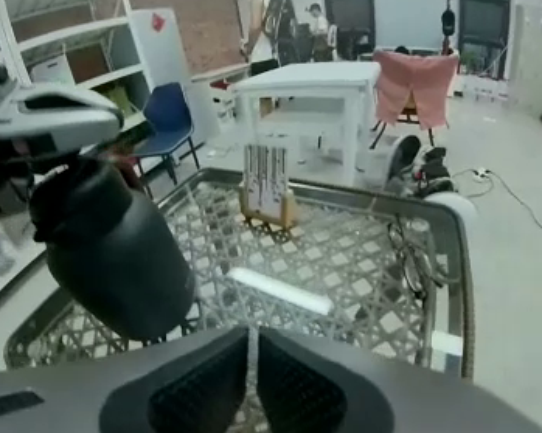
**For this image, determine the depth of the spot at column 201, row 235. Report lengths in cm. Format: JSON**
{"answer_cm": 43.4}

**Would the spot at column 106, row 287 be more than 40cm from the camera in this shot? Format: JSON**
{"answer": false}

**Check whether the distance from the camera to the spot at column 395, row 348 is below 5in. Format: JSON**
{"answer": false}

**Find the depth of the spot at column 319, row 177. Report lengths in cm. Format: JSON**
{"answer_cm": 174.6}

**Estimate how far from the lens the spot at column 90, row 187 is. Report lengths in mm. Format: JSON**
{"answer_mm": 160}

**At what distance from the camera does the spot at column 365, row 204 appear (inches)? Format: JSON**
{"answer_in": 17.3}

